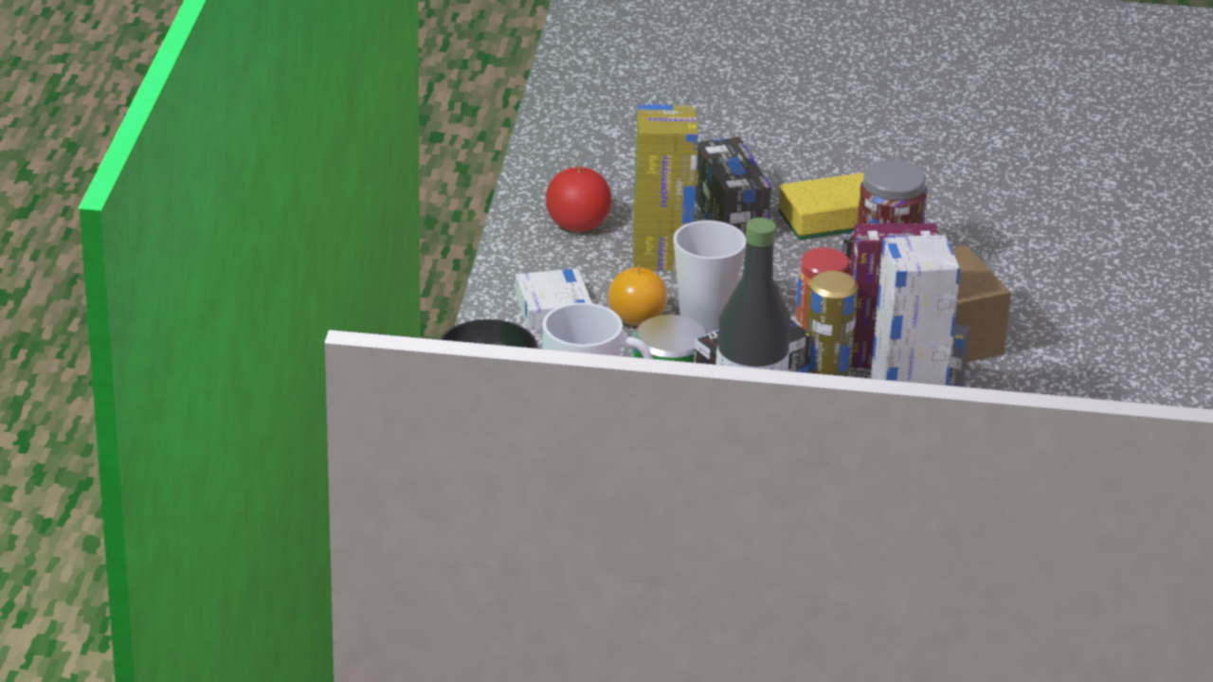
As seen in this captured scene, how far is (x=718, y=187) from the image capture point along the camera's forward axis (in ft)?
12.361

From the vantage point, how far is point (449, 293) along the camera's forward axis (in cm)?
515.4

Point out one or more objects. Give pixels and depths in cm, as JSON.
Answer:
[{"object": "box", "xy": [731, 184], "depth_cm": 376.0}]

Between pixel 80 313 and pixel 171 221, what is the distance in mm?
2045

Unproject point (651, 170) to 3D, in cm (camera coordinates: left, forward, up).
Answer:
(-5.2, 365.9, 19.8)

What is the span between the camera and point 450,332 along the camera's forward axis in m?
3.551

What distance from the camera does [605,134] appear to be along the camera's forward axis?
13.139ft

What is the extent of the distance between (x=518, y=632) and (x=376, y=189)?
4.573ft

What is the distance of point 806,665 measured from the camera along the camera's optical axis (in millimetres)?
2978

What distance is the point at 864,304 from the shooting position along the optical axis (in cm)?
352.7

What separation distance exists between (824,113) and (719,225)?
49.8 cm

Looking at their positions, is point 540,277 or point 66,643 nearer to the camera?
point 540,277

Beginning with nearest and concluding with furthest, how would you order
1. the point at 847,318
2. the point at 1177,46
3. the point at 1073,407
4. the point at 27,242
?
the point at 1073,407 < the point at 847,318 < the point at 1177,46 < the point at 27,242

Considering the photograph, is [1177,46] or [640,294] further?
[1177,46]

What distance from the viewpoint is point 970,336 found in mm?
3571

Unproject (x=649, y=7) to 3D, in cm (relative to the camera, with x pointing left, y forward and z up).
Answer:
(-5.9, 430.3, 45.7)

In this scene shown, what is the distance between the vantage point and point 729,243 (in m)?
3.624

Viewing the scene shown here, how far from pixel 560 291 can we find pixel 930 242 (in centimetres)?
47.2
